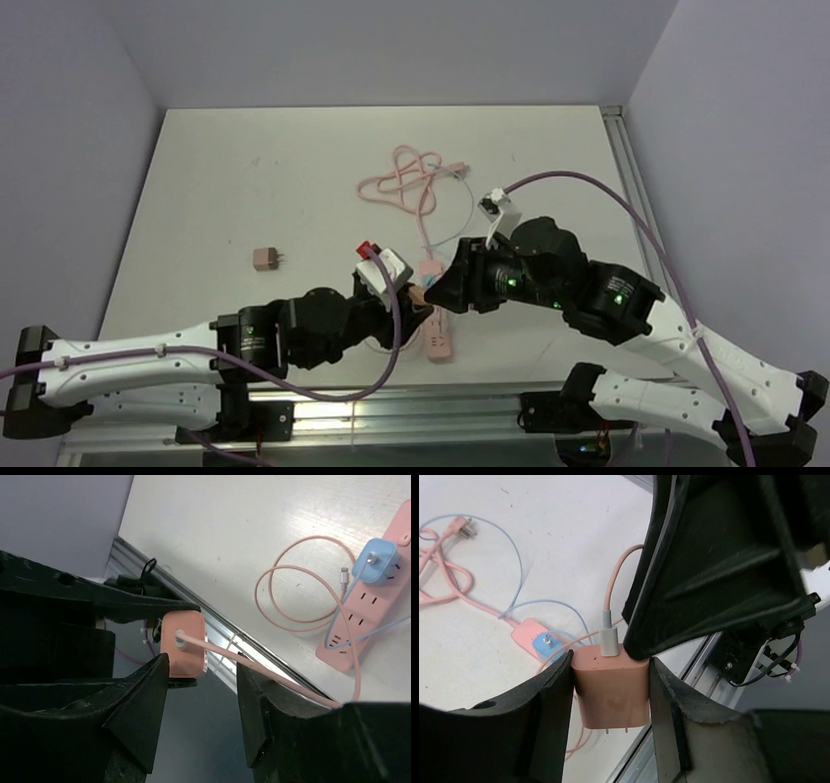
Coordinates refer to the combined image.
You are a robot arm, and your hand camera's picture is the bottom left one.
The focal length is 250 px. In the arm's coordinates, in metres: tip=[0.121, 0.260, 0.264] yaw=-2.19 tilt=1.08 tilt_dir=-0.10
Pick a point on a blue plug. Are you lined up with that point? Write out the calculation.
Blue plug: at (377, 561)
Spot straight below the gripper: (203, 658)
Error right in the image ~ 0.057 m
Error up in the image ~ 0.084 m
Image right, in the arm's axes = (cos(yaw), sin(yaw)) = (cos(-2.19), sin(-2.19)) = (-0.580, -0.814)
Image up, in the arm's axes = (-sin(yaw), cos(yaw)) = (0.814, -0.580)
Move = error right * image right + error up * image up = 0.057 * (-0.580, -0.814) + 0.084 * (0.814, -0.580) = (0.035, -0.095) m
Goal = tip + move = (0.121, 0.260) + (0.035, -0.095) = (0.156, 0.165) m
Distance to move = sqrt(0.035**2 + (-0.095)**2) = 0.101 m
Lined up (within 0.02 m)? 0.101 >= 0.02, so no
